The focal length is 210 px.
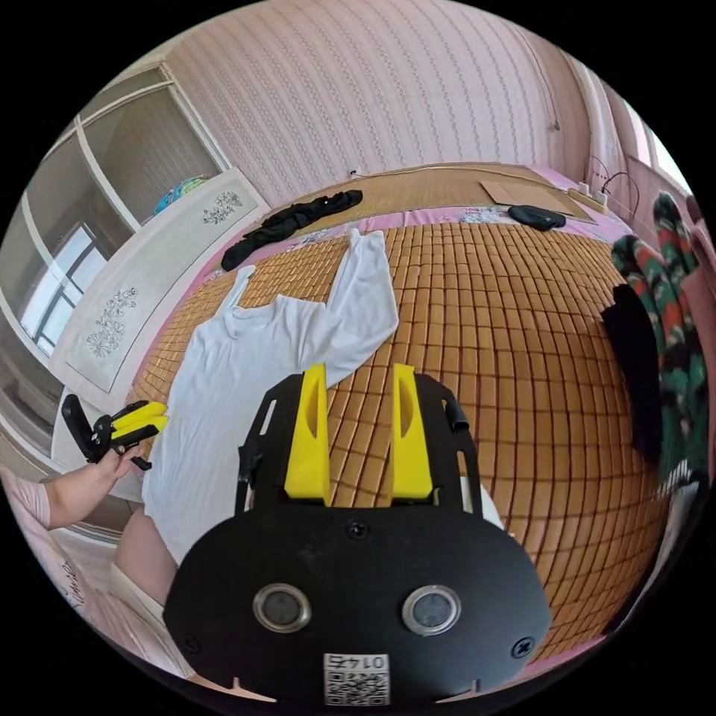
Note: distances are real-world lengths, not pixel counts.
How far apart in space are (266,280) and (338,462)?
1.885 feet

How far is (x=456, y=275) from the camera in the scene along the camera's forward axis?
33.4cm

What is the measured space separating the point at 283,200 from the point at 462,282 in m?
1.77

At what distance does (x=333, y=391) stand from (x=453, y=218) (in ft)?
1.78

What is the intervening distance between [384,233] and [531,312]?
417 mm

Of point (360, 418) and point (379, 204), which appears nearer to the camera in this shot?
point (360, 418)

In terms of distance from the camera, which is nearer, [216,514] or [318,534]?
[318,534]

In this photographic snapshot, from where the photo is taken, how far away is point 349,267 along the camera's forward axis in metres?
0.42

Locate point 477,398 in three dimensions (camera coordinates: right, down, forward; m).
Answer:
(0.139, 0.042, 0.222)

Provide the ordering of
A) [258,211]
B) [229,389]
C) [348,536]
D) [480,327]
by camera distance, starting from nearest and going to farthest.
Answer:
[348,536] → [480,327] → [229,389] → [258,211]

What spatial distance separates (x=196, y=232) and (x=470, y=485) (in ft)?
5.78

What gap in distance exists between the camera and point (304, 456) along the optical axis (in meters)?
0.07

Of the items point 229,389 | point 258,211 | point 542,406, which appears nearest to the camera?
point 542,406

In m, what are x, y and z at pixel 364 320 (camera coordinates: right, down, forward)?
(0.007, -0.071, 0.340)

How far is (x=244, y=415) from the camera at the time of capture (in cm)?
32.8

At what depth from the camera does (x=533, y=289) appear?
0.26m

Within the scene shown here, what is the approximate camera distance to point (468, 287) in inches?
12.25

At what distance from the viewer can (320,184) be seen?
119.6cm

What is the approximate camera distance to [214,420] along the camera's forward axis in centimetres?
34.8

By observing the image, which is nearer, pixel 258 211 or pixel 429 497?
pixel 429 497

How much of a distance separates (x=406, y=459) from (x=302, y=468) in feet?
0.12

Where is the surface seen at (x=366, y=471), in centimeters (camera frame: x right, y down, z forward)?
(0.8, 12.3, 22.0)

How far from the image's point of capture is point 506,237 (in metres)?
0.35
